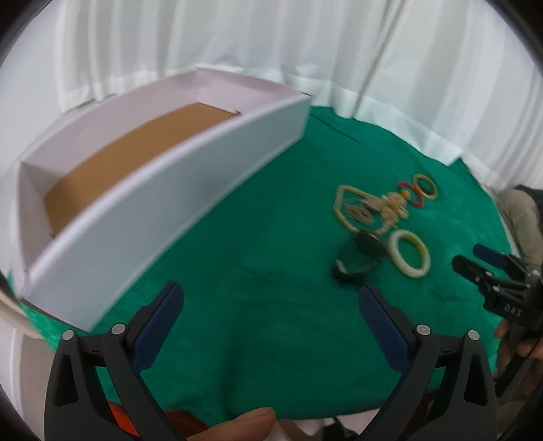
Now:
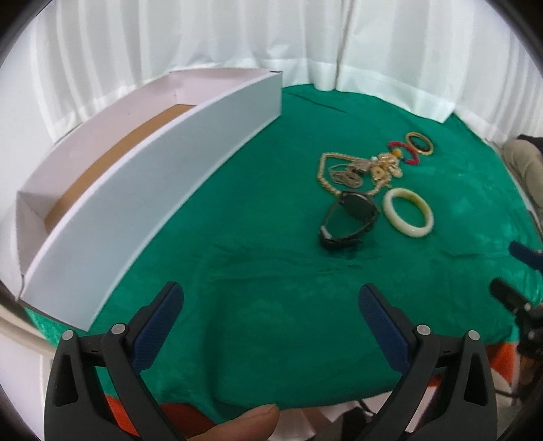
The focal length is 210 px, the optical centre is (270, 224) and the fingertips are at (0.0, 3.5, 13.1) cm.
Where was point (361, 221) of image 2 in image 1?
[369, 259]
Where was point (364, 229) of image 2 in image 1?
[371, 266]
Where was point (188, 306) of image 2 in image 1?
[209, 323]
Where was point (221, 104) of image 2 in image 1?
[258, 123]
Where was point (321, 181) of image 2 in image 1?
[337, 214]
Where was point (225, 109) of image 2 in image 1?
[260, 128]
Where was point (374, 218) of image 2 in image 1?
[381, 257]
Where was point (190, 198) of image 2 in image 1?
[211, 211]
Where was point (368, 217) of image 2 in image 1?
[376, 255]
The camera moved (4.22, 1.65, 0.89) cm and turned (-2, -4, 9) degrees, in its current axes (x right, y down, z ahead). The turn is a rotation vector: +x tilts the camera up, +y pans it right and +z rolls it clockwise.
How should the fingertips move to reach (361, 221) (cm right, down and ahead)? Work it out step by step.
In image 1: (369, 259)
Lens distortion: too large to triangulate
Depth ≈ 22.6 cm
Right of the camera ≈ 10.5 cm
Down from the camera ≈ -0.3 cm
Offset = (right, down, depth) − fingertips = (10.5, -0.3, 22.6) − (0.0, 3.5, 13.1) = (10.5, -3.8, 9.5) cm
Would closing now pinch that exact spot? no
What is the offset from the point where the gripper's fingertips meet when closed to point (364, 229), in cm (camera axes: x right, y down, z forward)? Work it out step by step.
In image 1: (371, 266)
Lens distortion: too large to triangulate
Depth ≈ 20.2 cm
Right of the camera ≈ 9.8 cm
Down from the camera ≈ 0.6 cm
Offset = (right, down, depth) − fingertips = (9.8, 0.6, 20.2) − (0.0, 3.5, 13.1) = (9.8, -2.9, 7.1) cm
Would closing now pinch that exact spot? no
